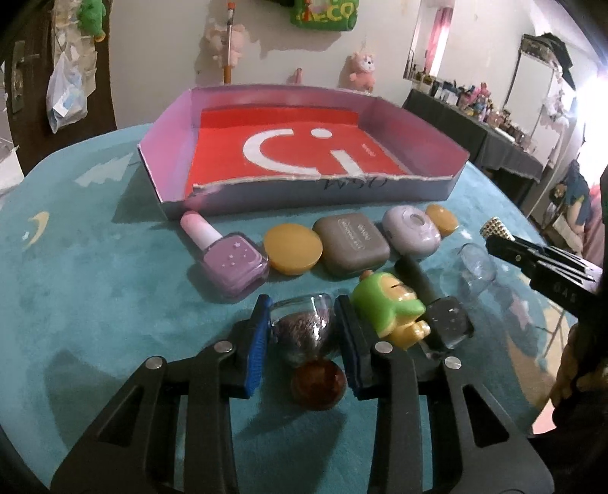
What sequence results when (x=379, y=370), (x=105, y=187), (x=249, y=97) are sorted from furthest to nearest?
(x=249, y=97) → (x=105, y=187) → (x=379, y=370)

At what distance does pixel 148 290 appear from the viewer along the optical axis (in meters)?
0.126

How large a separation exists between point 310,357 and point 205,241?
9.7 cm

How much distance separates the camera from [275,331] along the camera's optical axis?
0.338ft

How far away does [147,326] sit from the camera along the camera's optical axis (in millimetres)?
110

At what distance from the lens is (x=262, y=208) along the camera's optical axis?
7.27 inches

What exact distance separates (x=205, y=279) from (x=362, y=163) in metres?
0.226

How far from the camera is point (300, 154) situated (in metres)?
0.269

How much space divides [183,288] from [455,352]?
0.603 feet

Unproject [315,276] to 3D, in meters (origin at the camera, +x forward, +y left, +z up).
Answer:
(0.153, -0.009, -0.022)

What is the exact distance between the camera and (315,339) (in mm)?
95

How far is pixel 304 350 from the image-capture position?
0.094m

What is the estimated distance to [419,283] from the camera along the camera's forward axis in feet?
0.467

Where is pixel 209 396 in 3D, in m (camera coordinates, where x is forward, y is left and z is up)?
(0.052, 0.026, -0.044)

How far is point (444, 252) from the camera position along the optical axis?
0.186 m

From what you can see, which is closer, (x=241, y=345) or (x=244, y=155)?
(x=241, y=345)

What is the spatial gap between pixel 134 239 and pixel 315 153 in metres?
0.222

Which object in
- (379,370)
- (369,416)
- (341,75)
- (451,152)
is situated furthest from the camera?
(341,75)

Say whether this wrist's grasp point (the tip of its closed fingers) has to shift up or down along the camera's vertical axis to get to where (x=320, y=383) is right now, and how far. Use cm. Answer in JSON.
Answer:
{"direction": "down", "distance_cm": 2.4}

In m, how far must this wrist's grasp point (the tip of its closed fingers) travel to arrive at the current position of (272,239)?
0.045

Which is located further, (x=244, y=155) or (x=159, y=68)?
(x=159, y=68)

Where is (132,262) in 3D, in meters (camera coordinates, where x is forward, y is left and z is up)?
(0.137, 0.123, -0.014)

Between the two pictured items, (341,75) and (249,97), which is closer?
(249,97)

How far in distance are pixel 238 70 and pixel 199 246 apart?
122.7cm

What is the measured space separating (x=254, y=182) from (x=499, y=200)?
410mm

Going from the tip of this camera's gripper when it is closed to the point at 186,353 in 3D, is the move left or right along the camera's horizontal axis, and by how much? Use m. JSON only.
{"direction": "left", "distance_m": 0.062}

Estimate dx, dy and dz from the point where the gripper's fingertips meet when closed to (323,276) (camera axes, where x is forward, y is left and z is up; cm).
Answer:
(2.3, -1.5, 1.2)
